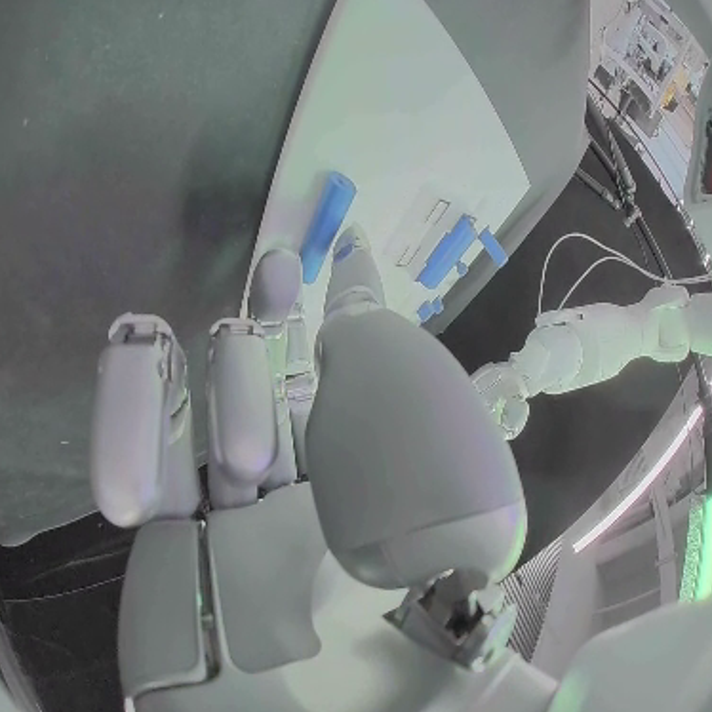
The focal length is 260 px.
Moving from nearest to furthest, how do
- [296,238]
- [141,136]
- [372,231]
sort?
[141,136]
[296,238]
[372,231]

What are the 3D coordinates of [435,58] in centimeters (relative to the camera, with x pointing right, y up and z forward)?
(4.0, 11.0, 8.4)

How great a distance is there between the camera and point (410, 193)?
0.156 metres

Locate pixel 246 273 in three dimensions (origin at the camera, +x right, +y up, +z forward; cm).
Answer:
(-5.9, 3.5, 12.7)

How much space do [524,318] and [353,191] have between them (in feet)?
2.598

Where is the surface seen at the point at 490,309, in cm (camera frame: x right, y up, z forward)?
(43.4, 11.3, 76.2)

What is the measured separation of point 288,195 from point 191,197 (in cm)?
4.2

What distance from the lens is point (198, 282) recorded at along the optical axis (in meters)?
0.109

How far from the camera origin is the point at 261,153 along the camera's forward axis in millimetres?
82

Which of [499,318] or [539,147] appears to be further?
[499,318]

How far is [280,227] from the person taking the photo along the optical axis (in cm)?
11.4

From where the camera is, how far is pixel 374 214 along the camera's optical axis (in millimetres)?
150

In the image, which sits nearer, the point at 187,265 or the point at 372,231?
the point at 187,265

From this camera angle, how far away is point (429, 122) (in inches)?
4.55

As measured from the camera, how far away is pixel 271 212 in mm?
103

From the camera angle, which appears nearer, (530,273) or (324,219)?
(324,219)

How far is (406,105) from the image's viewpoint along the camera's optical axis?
0.099 meters

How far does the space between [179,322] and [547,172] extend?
1.722ft

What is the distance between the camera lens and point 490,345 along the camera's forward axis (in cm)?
78.0

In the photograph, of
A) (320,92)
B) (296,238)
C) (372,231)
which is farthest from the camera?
(372,231)

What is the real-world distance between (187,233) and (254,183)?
0.106ft

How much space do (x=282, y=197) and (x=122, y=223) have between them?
0.218 feet
